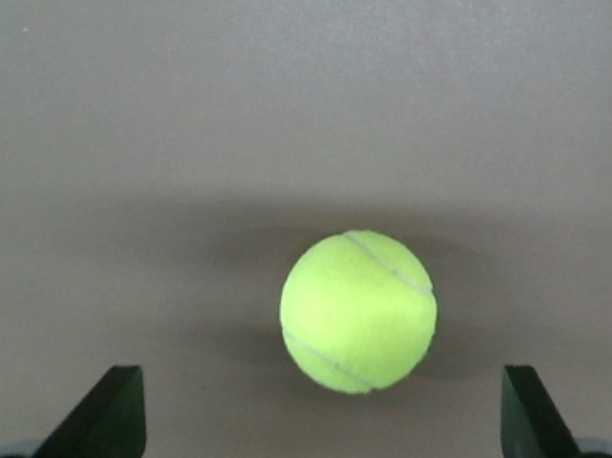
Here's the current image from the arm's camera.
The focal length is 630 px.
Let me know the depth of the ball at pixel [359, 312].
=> It's roughly 25 cm from the lens.
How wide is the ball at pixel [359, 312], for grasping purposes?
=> roughly 7 cm
